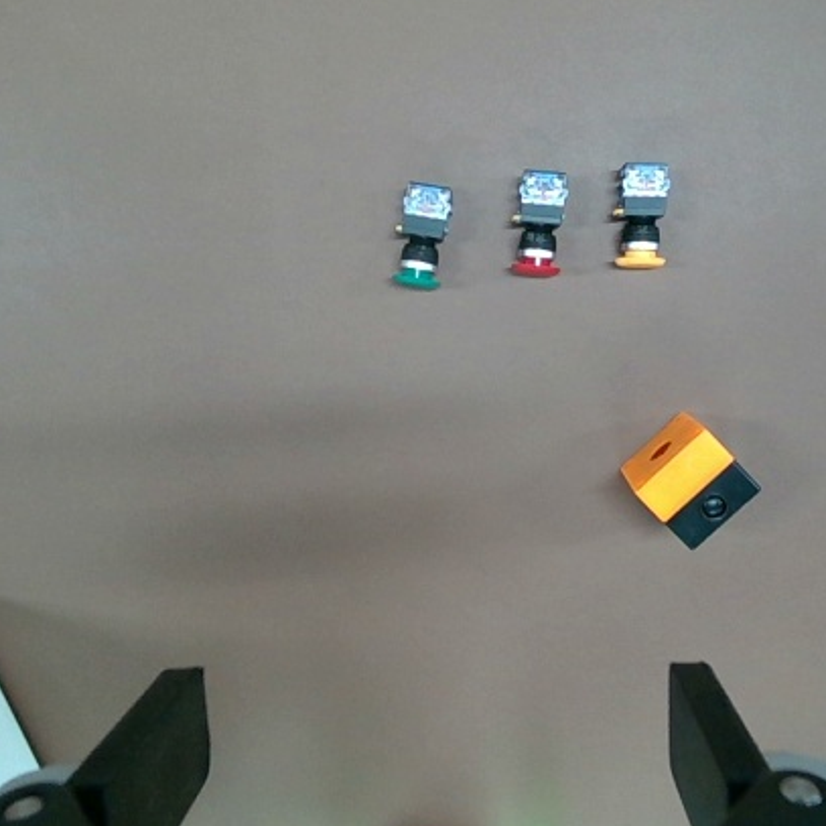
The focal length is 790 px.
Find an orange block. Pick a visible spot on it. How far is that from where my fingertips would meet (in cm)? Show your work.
Where the fingertips would meet: at (438, 678), depth ≈ 16.4 cm
Orange block: at (680, 459), depth ≈ 58.4 cm
Forward = object depth - fingertip depth = 58.4 - 16.4 = 42.0 cm
Right of the fingertips ≈ 15.3 cm
Down from the fingertips ≈ -1.0 cm
Distance = sqrt(forward^2 + right^2 + down^2) = sqrt(42.0^2 + 15.3^2 + (-1.0)^2) = 44.7 cm
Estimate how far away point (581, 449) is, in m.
0.663
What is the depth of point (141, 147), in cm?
62.5
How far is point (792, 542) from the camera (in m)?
0.676
